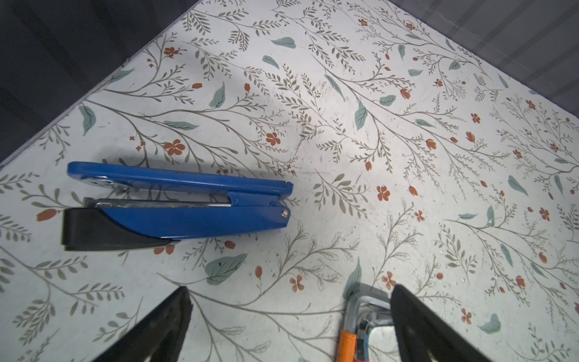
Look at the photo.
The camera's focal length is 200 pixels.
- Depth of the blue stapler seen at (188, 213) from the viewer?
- 0.143 m.
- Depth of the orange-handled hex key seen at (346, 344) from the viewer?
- 0.154 m.
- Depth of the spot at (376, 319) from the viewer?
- 0.169 m.
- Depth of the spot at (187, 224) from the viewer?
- 0.141 m.
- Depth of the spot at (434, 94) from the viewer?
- 0.293 m.
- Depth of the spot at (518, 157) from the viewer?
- 0.290 m.
